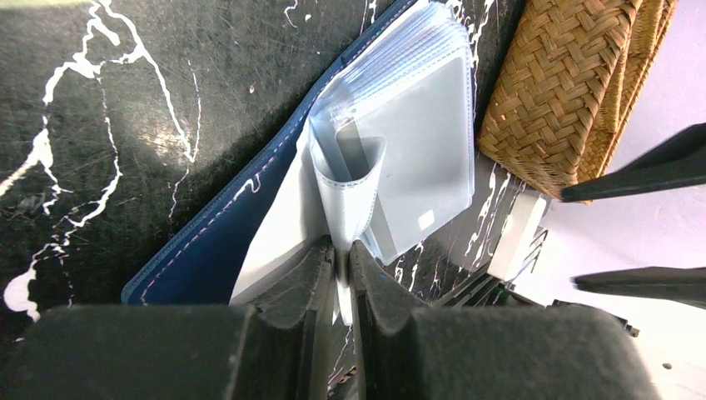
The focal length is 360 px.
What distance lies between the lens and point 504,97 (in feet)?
0.754

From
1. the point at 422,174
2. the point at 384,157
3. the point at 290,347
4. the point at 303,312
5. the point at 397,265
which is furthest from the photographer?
the point at 397,265

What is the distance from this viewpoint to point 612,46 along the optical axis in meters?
0.199

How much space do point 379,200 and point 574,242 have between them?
0.655 metres

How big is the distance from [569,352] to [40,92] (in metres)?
0.095

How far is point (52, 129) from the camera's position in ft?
0.238

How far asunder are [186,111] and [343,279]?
3.33 inches

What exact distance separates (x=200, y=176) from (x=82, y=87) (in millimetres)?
35

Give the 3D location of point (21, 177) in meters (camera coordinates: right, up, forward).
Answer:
(-0.065, 0.005, 0.071)

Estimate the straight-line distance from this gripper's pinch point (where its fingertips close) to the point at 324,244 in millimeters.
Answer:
17

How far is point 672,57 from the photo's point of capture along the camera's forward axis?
0.529 metres

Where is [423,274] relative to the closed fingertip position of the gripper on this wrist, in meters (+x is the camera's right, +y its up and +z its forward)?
(0.059, -0.035, 0.117)

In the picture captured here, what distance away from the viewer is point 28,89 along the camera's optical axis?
0.068 meters

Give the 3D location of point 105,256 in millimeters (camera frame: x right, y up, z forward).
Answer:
(-60, -13, 89)

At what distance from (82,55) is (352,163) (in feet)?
0.248

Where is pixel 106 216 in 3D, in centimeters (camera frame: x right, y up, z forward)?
(-5.8, -0.3, 8.6)

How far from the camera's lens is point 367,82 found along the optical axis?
119mm

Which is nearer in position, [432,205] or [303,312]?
[303,312]

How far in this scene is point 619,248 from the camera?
1.992 feet

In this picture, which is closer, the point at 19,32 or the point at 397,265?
the point at 19,32

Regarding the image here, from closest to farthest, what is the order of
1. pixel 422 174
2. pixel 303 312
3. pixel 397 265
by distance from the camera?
pixel 303 312 → pixel 422 174 → pixel 397 265

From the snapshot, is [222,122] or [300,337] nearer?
[300,337]

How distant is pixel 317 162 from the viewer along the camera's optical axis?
4.53 inches

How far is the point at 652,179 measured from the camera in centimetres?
12.3

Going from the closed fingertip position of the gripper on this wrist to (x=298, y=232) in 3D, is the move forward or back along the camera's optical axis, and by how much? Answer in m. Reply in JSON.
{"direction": "back", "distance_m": 0.028}

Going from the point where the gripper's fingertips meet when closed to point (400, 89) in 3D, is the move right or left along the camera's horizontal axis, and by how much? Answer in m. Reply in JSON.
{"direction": "right", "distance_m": 0.020}

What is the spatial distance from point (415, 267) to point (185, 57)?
0.662ft
